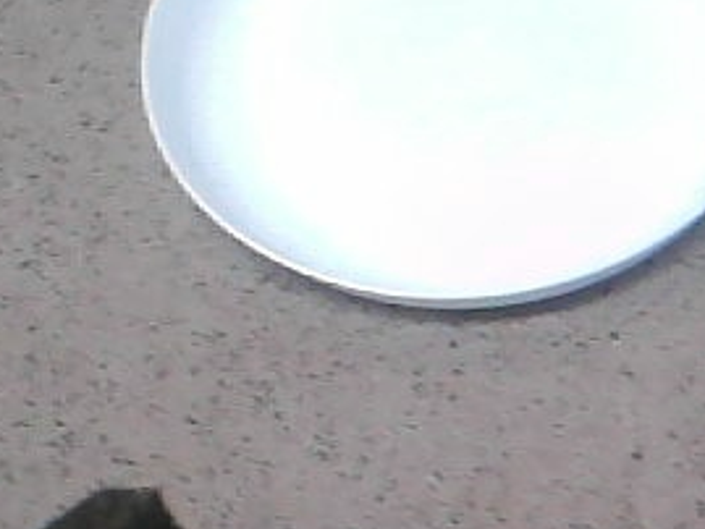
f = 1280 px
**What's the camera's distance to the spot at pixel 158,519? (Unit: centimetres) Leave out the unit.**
10.9

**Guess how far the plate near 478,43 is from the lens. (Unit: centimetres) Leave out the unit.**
38.2

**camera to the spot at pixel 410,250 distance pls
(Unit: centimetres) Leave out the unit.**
34.2

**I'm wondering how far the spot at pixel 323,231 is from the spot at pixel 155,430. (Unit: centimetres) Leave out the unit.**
6.7

